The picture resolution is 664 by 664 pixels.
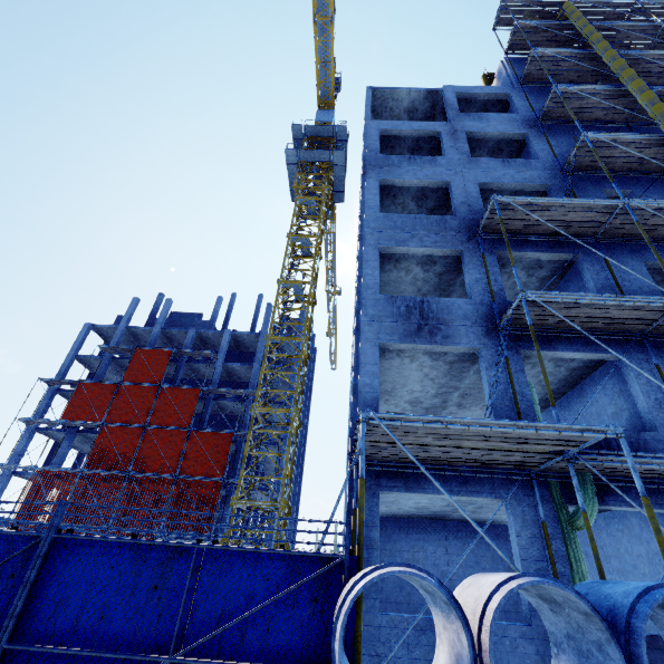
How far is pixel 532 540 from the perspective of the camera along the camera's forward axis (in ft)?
24.4

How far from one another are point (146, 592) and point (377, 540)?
4643 mm

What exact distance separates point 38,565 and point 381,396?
11482 mm

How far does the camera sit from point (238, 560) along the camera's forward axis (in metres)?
4.62

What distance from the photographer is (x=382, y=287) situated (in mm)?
14987

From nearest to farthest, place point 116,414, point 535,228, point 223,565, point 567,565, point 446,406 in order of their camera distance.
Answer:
point 223,565, point 567,565, point 535,228, point 446,406, point 116,414

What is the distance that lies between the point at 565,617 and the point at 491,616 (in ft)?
3.69

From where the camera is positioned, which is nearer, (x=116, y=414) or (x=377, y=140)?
(x=377, y=140)

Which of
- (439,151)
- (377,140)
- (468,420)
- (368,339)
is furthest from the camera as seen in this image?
(439,151)

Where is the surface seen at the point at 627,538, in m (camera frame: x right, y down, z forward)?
(8.40, 5.86, 9.92)

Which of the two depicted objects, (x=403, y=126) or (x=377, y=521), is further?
(x=403, y=126)

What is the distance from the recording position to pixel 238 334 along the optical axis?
4004 cm

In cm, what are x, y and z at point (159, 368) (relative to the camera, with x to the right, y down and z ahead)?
(-1683, 362, 3508)

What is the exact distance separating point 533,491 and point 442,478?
6.72ft

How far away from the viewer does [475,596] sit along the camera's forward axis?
11.4 feet

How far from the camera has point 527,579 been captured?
3.24 metres

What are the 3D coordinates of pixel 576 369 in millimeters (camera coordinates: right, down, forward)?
(8103, 1264, 11670)

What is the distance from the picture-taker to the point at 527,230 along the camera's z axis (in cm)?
1221

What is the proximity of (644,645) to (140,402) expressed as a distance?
36.6 metres

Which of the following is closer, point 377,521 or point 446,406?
point 377,521

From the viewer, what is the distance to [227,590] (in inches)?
175

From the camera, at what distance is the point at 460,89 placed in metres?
19.1

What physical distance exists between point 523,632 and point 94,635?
7.18 m
